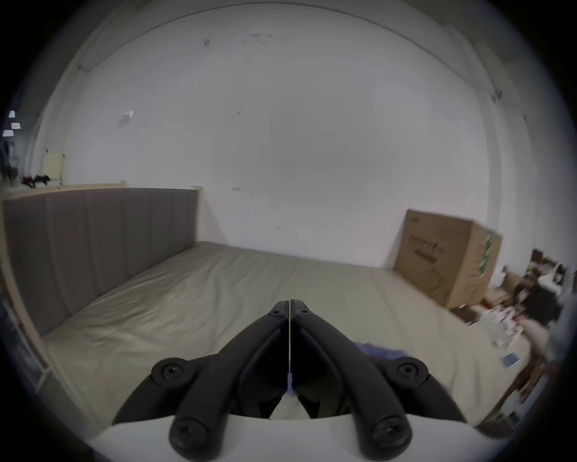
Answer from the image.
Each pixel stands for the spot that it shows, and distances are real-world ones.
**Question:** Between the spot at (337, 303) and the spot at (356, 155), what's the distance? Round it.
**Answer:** about 0.95 m

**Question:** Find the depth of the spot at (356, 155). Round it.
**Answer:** about 1.05 m

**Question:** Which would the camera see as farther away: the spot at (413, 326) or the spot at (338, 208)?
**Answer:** the spot at (338, 208)

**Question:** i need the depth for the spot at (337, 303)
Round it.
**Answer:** about 0.66 m

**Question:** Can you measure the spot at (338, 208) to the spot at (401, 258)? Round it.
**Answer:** about 0.68 m

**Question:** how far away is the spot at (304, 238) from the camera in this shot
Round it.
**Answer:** about 1.16 m

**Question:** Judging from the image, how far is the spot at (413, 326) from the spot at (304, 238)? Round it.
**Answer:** about 0.84 m

